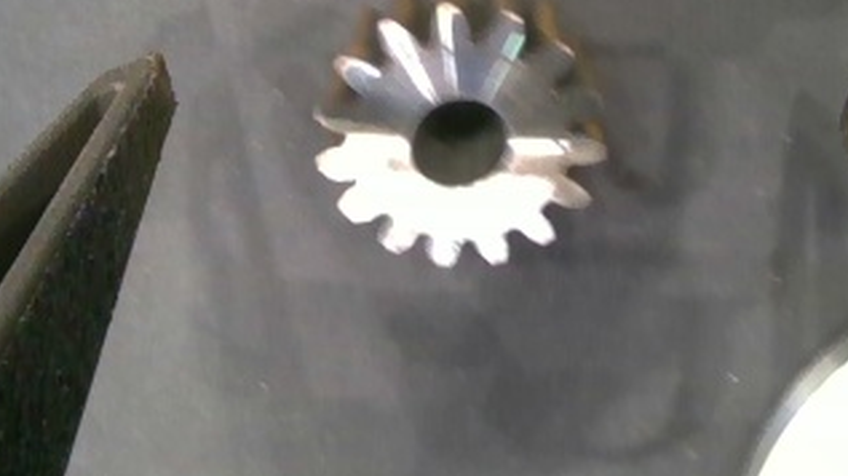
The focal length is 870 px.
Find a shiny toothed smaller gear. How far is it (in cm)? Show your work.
Pixel: (456, 110)
Endpoints: (331, 129), (595, 115)
Apparent size = sqrt((595 - 331)^2 + (129 - 115)^2) = 264 px
Physical size: about 3.9 cm
Distance = focal length * physical size / apparent size = 870 * 3.9 / 264 = 12.9 cm
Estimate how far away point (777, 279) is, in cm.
17.0
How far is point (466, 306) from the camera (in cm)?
17.3
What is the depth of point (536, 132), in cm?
12.5
